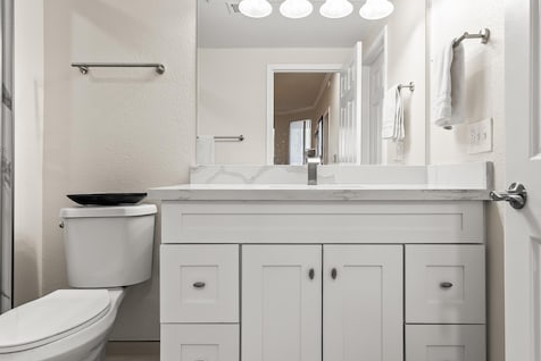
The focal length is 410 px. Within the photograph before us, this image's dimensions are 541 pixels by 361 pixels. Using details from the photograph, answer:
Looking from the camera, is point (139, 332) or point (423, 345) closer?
point (423, 345)

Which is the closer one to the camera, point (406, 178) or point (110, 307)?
point (110, 307)

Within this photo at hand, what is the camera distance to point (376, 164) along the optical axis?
6.65ft

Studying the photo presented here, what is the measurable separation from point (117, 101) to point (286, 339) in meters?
1.43

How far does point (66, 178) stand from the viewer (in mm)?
2117

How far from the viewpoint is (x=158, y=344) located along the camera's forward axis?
2.10 m

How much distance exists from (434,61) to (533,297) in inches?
44.6

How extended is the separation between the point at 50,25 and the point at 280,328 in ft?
6.07

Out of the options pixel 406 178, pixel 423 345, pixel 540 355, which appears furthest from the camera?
pixel 406 178

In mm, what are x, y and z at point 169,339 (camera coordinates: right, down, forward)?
(-352, 562, 1455)

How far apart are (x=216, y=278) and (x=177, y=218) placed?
255mm

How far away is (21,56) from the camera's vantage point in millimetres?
1982

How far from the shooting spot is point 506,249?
0.97 meters

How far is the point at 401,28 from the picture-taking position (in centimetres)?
201

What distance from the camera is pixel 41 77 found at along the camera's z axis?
208cm

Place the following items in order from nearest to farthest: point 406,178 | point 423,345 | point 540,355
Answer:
1. point 540,355
2. point 423,345
3. point 406,178

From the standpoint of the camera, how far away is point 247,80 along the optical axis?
6.69ft

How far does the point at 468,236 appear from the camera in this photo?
4.66 ft

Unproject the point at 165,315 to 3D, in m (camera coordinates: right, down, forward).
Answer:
(-0.37, 0.48, 1.46)

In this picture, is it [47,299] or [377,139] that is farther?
[377,139]

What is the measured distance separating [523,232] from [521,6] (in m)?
0.50

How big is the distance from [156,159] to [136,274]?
1.89ft

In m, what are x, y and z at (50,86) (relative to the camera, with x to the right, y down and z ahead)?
(-1.10, -0.47, 2.10)
